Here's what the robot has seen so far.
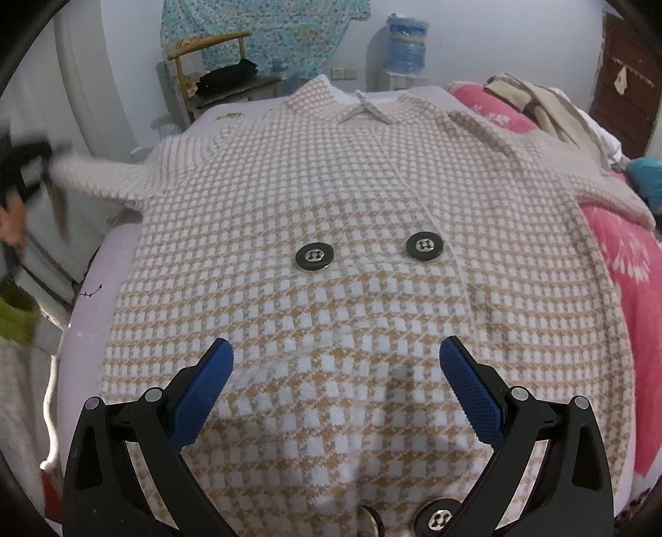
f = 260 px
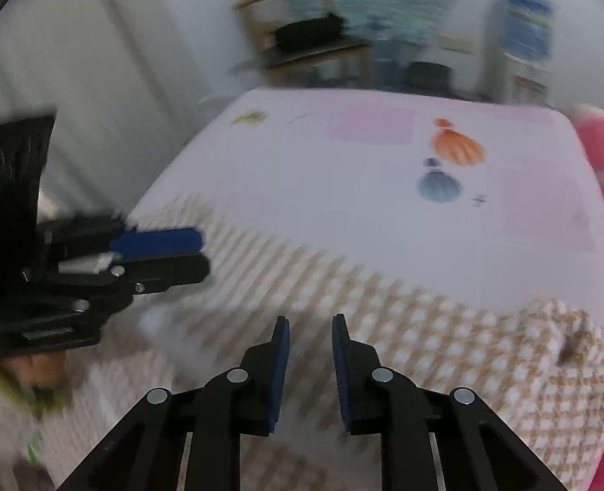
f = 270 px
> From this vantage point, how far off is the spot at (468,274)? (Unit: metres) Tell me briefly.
0.159 m or so.
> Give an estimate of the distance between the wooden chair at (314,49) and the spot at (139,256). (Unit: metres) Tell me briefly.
About 0.943 m.
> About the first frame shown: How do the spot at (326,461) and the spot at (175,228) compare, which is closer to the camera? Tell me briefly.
The spot at (326,461) is closer.
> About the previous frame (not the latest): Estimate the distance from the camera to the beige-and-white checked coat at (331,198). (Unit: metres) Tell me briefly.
Its depth is about 0.205 m.
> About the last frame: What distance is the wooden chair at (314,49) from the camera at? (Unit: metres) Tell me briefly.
That's 0.751 m.
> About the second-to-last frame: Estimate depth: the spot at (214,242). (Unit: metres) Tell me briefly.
Roughly 0.187 m.
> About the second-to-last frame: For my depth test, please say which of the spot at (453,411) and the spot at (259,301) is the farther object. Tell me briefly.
The spot at (259,301), I'd say.
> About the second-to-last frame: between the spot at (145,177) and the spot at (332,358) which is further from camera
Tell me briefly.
Looks like the spot at (145,177).
